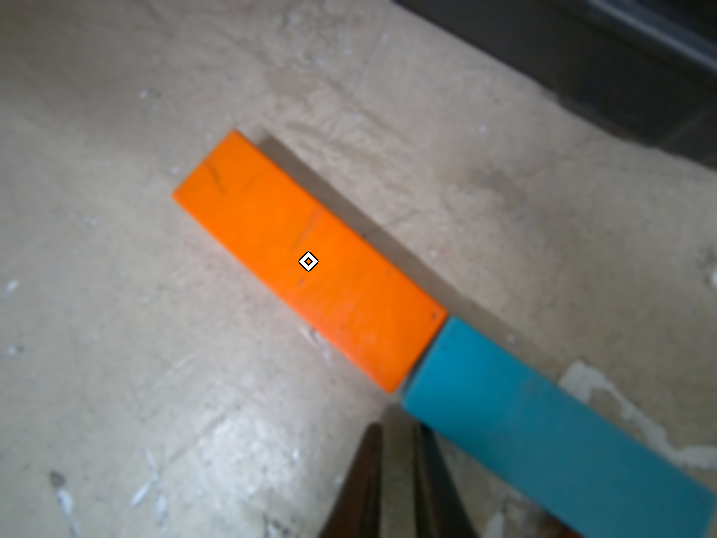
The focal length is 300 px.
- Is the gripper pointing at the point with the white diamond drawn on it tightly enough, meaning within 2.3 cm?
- Nope.
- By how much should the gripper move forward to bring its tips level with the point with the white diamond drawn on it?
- 2.0 cm.
